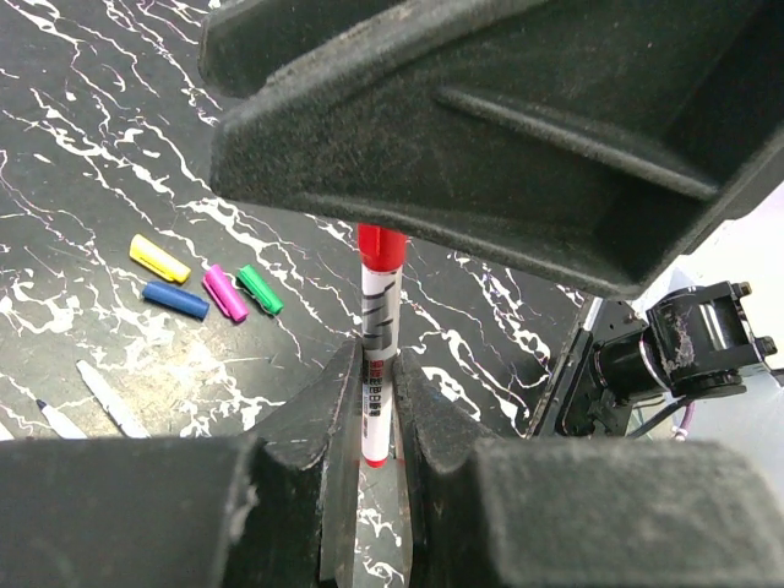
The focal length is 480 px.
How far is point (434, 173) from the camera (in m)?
0.080
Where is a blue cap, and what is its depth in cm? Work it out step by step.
Location: (167, 294)
Opposite edges: (144, 286), (207, 310)
Span in the image = √((207 - 144)² + (310 - 286)²) = 67 px
True span ≈ 4.2 cm
Distance = focal length · true span / span in the image = 480 · 4.2 / 67 = 30.1 cm
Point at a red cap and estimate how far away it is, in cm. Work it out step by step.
Location: (382, 245)
Opposite edges: (360, 247), (405, 251)
Span in the image = √((405 - 360)² + (251 - 247)²) = 45 px
True span ≈ 1.0 cm
Distance = focal length · true span / span in the image = 480 · 1.0 / 45 = 10.7 cm
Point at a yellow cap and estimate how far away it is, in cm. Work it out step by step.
Location: (145, 251)
Opposite edges: (131, 243), (185, 279)
Span in the image = √((185 - 131)² + (279 - 243)²) = 65 px
True span ≈ 4.1 cm
Distance = focal length · true span / span in the image = 480 · 4.1 / 65 = 30.3 cm
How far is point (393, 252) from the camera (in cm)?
10.9
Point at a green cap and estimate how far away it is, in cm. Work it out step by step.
Location: (249, 276)
Opposite edges: (241, 268), (279, 312)
Span in the image = √((279 - 241)² + (312 - 268)²) = 58 px
True span ≈ 4.1 cm
Distance = focal length · true span / span in the image = 480 · 4.1 / 58 = 33.9 cm
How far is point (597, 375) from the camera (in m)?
0.465
